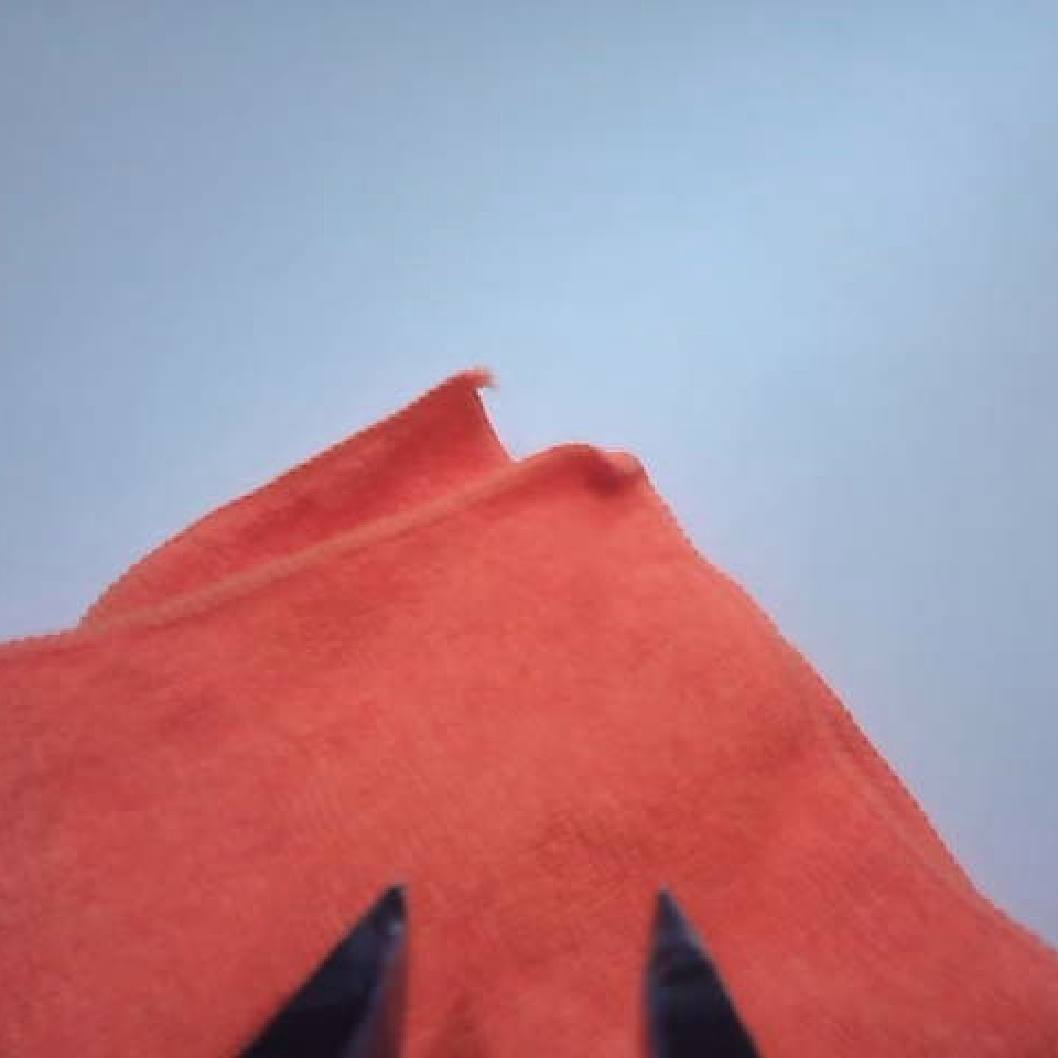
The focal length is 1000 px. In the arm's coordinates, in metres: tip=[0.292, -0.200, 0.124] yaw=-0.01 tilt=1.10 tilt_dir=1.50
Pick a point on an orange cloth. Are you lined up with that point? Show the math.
Orange cloth: pixel (441, 666)
Spot straight below the gripper: (502, 1039)
Gap right in the picture ≈ -0.018 m
Gap up in the picture ≈ 0.066 m
Picture right, in the arm's axes = (cos(yaw), sin(yaw)) = (cos(-0.01), sin(-0.01)) = (1.000, -0.010)
Picture up, in the arm's axes = (-sin(yaw), cos(yaw)) = (0.010, 1.000)
Move = gap right · picture right + gap up · picture up = -0.018 · (1.000, -0.010) + 0.066 · (0.010, 1.000) = (-0.017, 0.066) m
New position = tip + move = (0.292, -0.200) + (-0.017, 0.066) = (0.275, -0.134) m
Length of the move = √((-0.017)² + 0.066²) = 0.068 m
Lined up (within 0.02 m)? 0.068 ≥ 0.02, so no
